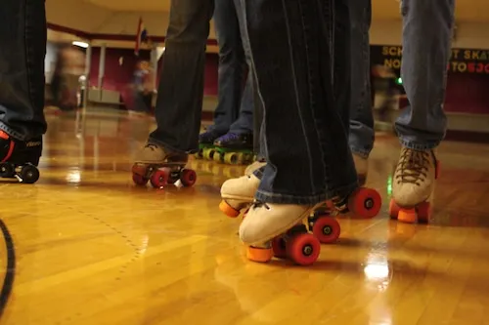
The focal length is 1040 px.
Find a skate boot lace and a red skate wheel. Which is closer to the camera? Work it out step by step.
Skate boot lace: pixel (413, 166), depth ≈ 233.1 cm
Red skate wheel: pixel (303, 249), depth ≈ 180.6 cm
Comparison: 180.6 < 233.1
Closer: red skate wheel
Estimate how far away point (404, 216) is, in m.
2.31
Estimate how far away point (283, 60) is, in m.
1.80
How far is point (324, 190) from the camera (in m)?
1.82
